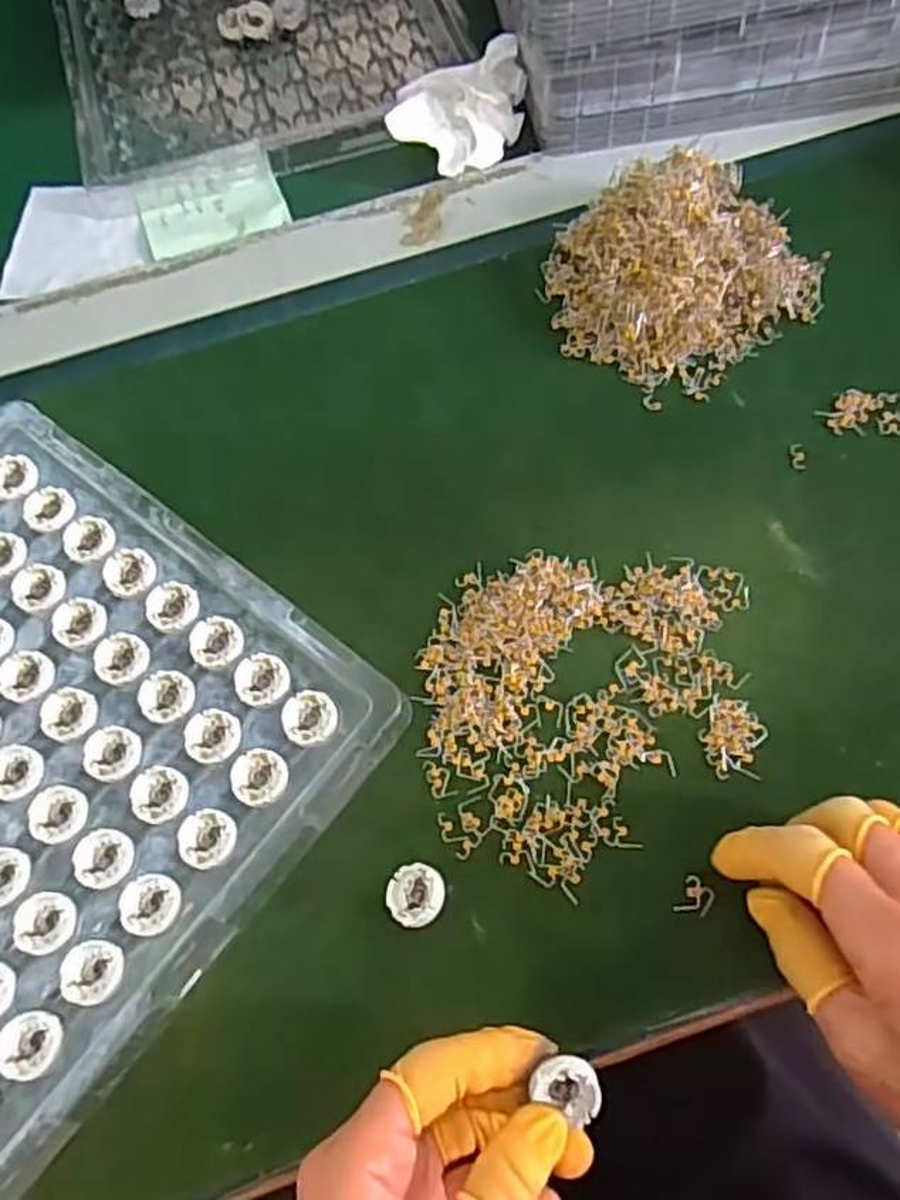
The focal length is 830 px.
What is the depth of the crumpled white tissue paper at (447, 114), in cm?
48.3
